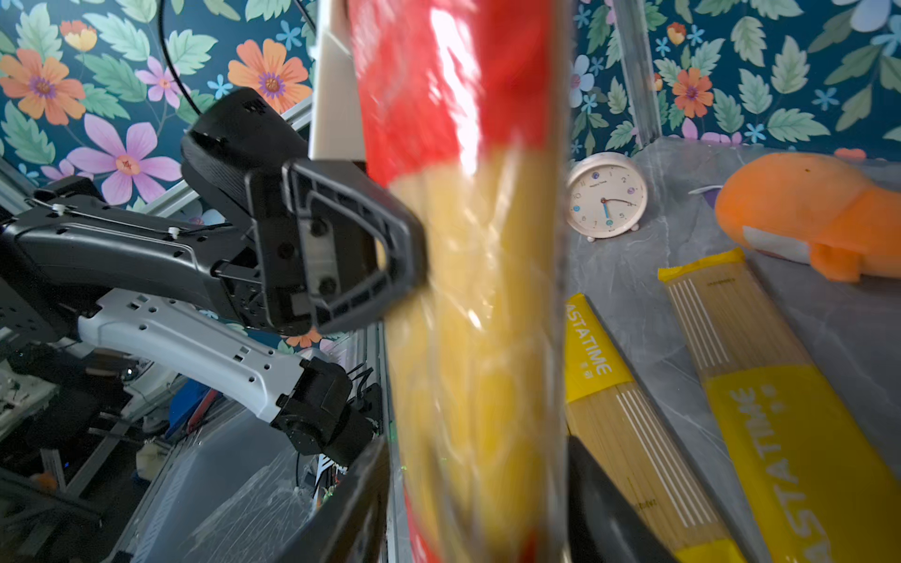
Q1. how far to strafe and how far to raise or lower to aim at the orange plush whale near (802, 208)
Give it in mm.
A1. Correction is 329 millimeters right and 0 millimeters up.

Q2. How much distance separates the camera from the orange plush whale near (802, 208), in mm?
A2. Looks like 310 millimeters.

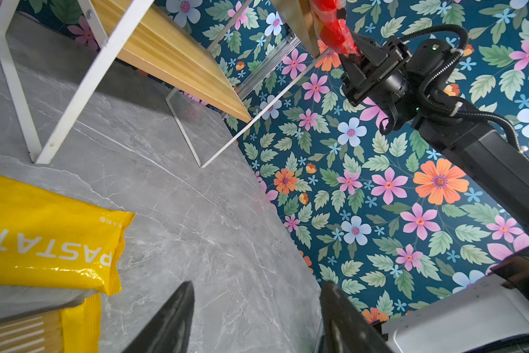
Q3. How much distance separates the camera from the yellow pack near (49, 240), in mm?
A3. Looks like 183 millimeters.

